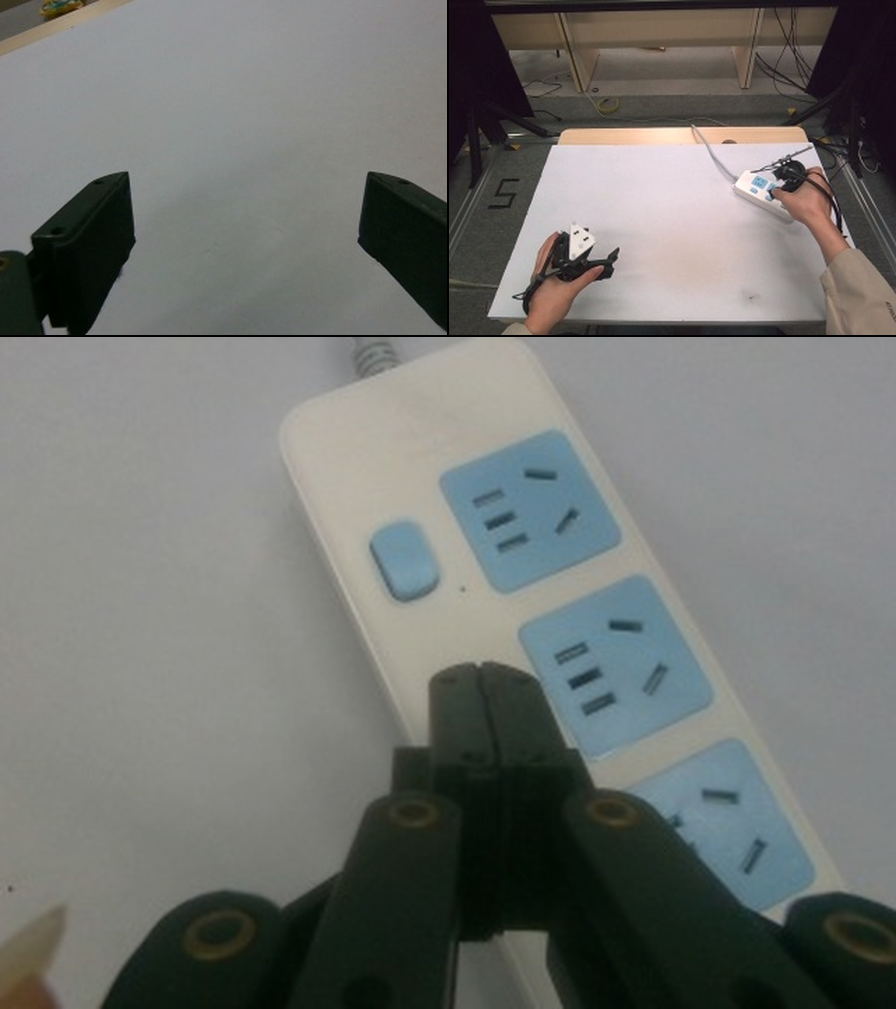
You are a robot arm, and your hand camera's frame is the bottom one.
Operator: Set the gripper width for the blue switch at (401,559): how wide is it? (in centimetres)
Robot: 1.2cm
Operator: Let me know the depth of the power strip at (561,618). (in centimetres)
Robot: 13.8cm
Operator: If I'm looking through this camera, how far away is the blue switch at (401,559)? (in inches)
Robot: 5.5in
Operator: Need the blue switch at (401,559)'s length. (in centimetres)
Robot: 1.9cm
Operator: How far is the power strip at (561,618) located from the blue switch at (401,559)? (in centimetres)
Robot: 3.9cm
